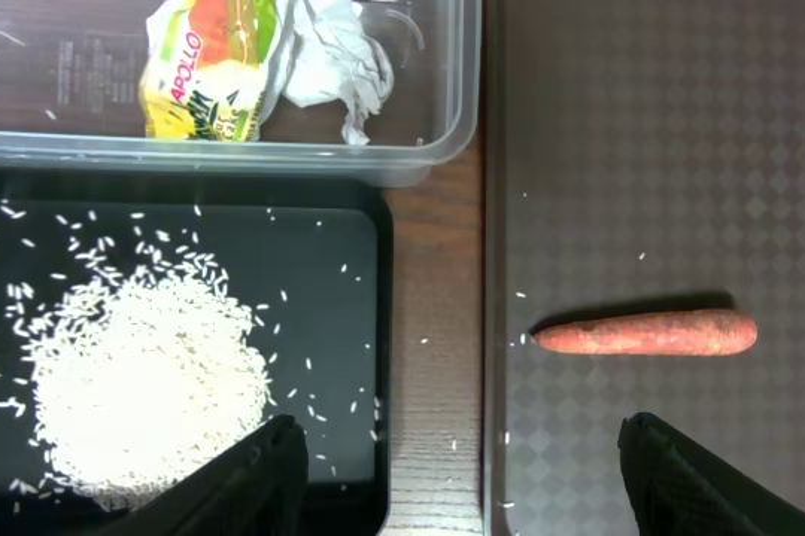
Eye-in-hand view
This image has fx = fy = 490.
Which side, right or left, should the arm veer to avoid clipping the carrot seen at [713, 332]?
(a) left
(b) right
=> a
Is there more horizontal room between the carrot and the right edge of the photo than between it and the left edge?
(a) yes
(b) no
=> b
